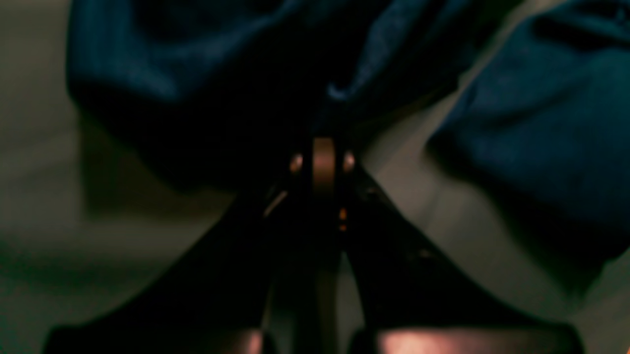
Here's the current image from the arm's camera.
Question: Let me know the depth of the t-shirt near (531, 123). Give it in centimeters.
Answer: It's 12.6 cm away.

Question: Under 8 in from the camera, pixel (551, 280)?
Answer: yes

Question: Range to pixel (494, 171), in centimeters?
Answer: Close to 12.3 cm.

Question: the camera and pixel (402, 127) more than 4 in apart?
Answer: yes

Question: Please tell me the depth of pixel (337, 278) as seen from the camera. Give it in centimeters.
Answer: Depth: 10.9 cm.

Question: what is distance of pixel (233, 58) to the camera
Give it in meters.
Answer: The camera is 0.101 m from pixel (233, 58).

